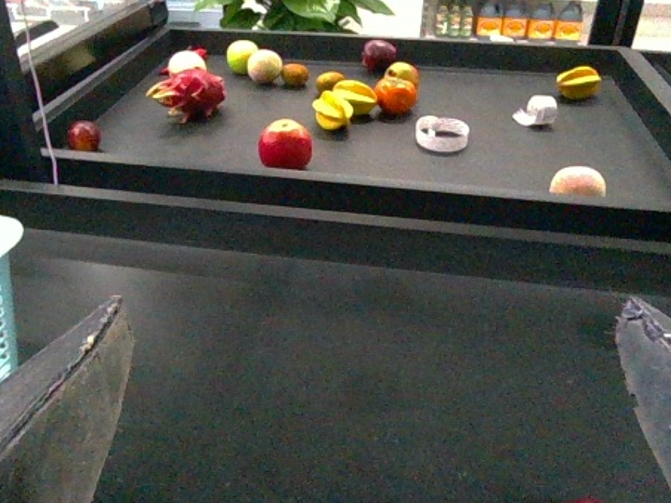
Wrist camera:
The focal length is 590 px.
The breadth of the dragon fruit @ x=190, y=92 is about 10.8 centimetres.
Of the dragon fruit @ x=190, y=92 and the red fruit @ x=379, y=55, the more remote from the camera is the red fruit.
In camera coordinates, the red apple @ x=284, y=140 has a depth of 101.1 centimetres.
